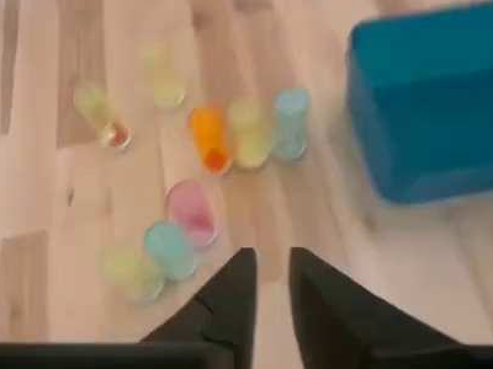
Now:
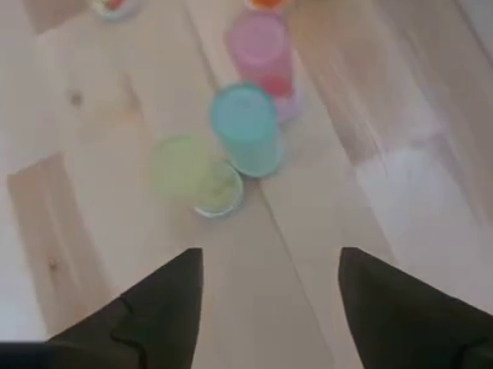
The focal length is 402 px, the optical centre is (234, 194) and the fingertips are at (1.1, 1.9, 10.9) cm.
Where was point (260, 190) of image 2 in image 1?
[175, 288]
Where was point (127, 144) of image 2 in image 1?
[94, 236]
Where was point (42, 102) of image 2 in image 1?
[45, 193]
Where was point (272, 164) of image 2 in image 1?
[187, 273]
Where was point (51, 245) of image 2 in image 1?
[17, 296]
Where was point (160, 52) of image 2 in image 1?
[136, 181]
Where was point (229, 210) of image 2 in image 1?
[150, 298]
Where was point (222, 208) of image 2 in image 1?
[144, 296]
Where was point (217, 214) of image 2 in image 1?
[140, 299]
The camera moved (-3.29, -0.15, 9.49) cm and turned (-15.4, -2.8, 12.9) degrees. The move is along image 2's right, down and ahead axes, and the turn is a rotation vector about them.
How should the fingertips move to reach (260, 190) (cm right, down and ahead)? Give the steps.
Same point in image 1: (175, 288)
Lens distortion: small
With the camera's turn undone = (175, 288) rotated by (15.4, 2.8, -12.9) degrees = (206, 187)
Shift in x = 206 − 260 = -54 px
Pixels from centre = 206 − 234 = -28 px
Depth = (focal length × move right − pixels from centre × move ahead) ÷ shift = (402 × (-3.29) − (-28) × 9.49) ÷ (-54) = (-1322.58 − (-265.72)) ÷ (-54) = -1056.86 ÷ (-54) = 19.6 cm
Right of the camera = (x − centre x) × depth ÷ focal length = (260 − 234) × 19.6 ÷ 402 = 1.3 cm
Down from the camera = (y − centre y) × depth ÷ focal length = (190 − 194) × 19.6 ÷ 402 = -0.2 cm
Offset = (right, down, depth) − fingertips = (1.3, -0.2, 19.6) − (1.1, 1.9, 10.9) = (0.2, -2.1, 8.7) cm
Between the fingers? no
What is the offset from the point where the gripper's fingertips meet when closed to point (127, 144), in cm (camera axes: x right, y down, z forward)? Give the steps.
Same point in image 1: (94, 236)
Lens distortion: small, but the shift is too small to rely on once the turn is undone
Estimated depth ≈ 21.4 cm
Right of the camera = (x − centre x) × depth ÷ focal length = (127 − 234) × 21.4 ÷ 402 = -5.7 cm
Down from the camera = (y − centre y) × depth ÷ focal length = (144 − 194) × 21.4 ÷ 402 = -2.7 cm
Offset = (right, down, depth) − fingertips = (-5.7, -2.7, 21.4) − (1.1, 1.9, 10.9) = (-6.8, -4.6, 10.5) cm
Between the fingers? no
